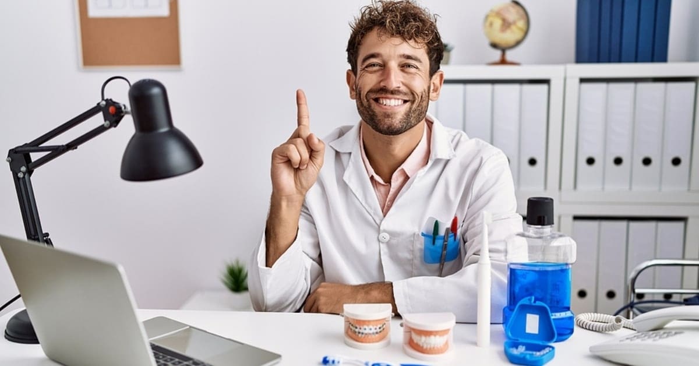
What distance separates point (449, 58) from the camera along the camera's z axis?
217cm

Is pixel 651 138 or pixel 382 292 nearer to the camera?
pixel 382 292

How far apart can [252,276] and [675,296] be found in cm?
153

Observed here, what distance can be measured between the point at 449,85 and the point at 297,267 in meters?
0.94

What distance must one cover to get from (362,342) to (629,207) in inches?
54.6

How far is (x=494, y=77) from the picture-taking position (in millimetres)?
2002

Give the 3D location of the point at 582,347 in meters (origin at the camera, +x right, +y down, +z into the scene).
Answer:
(0.39, 0.27, 1.00)

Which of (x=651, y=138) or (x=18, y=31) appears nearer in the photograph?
(x=651, y=138)

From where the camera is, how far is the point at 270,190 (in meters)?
2.38

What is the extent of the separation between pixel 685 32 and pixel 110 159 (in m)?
2.23

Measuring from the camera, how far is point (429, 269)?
58.1 inches

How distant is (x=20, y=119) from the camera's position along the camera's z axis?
244 centimetres

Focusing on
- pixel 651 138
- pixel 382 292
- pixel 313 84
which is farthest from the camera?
pixel 313 84

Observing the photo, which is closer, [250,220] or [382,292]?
[382,292]

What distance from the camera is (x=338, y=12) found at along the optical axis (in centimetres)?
228

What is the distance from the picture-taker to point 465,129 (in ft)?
6.66

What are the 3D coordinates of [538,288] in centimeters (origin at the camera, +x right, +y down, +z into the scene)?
(33, 18, 104)

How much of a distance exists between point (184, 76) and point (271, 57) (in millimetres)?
352

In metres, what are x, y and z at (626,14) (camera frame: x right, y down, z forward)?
(0.89, -0.54, 1.94)

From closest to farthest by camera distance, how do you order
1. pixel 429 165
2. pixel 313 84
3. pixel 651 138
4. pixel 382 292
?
pixel 382 292 < pixel 429 165 < pixel 651 138 < pixel 313 84

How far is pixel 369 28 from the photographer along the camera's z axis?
159 cm

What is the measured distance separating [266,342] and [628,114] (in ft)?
4.90

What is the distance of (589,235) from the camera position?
6.70 ft
